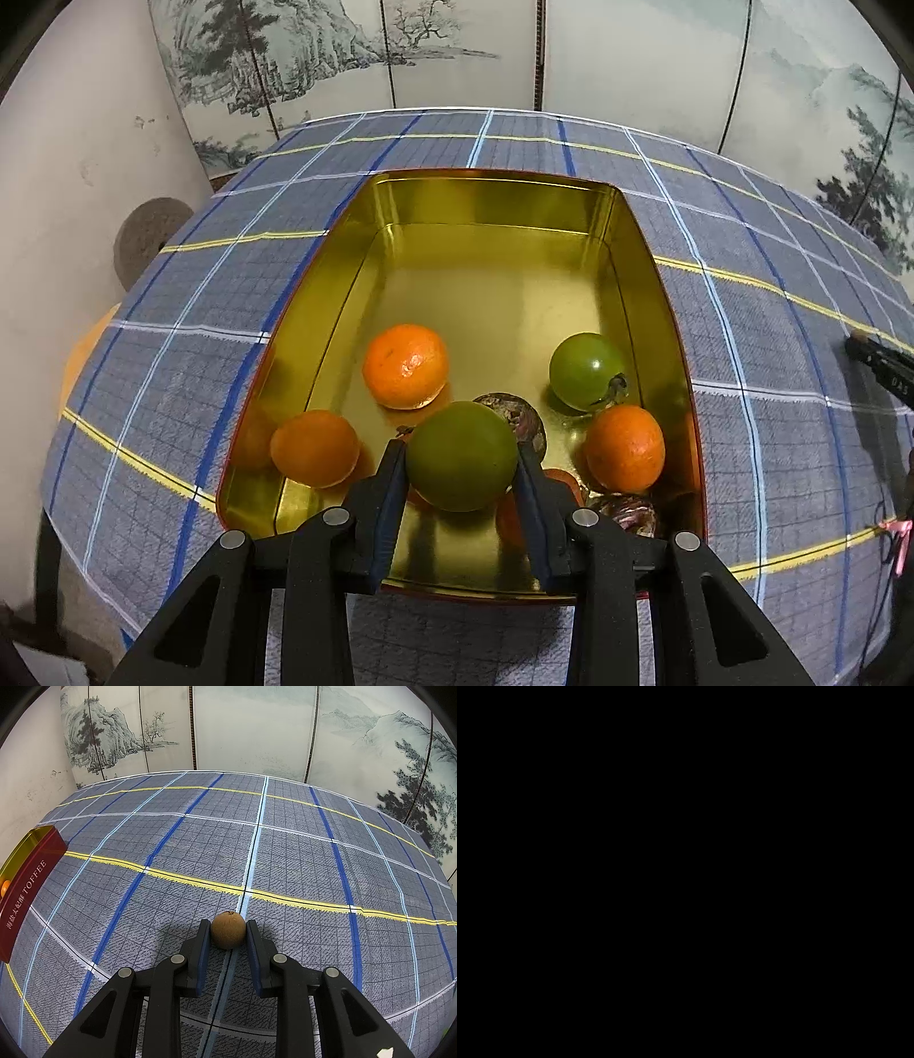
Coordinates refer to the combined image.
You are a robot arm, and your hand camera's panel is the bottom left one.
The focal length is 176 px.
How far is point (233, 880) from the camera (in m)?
0.158
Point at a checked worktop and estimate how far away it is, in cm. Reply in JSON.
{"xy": [286, 858], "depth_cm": 17.8}
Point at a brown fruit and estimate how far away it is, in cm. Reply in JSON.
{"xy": [228, 933], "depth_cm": 10.6}
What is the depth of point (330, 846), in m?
0.194
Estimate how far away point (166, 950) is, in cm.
11.7
